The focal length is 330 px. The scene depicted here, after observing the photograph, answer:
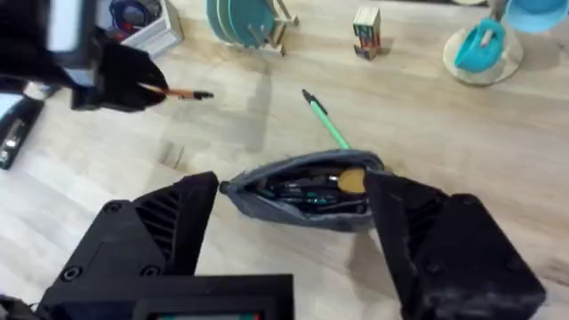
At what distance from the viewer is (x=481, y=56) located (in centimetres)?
39.5

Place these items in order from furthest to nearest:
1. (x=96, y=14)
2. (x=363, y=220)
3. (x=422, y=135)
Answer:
(x=422, y=135) → (x=363, y=220) → (x=96, y=14)

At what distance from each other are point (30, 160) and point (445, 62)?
898 mm

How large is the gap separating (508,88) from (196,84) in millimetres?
532

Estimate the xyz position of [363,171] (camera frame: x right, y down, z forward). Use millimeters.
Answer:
(102, 22, 446)

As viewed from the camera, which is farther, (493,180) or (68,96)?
(68,96)

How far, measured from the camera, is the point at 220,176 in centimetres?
56.5

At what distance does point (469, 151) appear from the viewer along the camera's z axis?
438 mm

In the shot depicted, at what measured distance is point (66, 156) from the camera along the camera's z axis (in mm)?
725

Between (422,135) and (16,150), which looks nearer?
(422,135)

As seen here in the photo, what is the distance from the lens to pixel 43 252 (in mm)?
657

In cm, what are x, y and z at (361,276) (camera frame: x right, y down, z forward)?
(9.8, 16.3, 43.7)

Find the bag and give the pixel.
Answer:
[302, 208]

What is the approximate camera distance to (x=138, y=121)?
679 mm

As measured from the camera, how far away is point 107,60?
0.415 metres

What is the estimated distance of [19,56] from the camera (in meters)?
0.344

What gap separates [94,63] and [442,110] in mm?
436

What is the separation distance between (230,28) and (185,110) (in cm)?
18.9
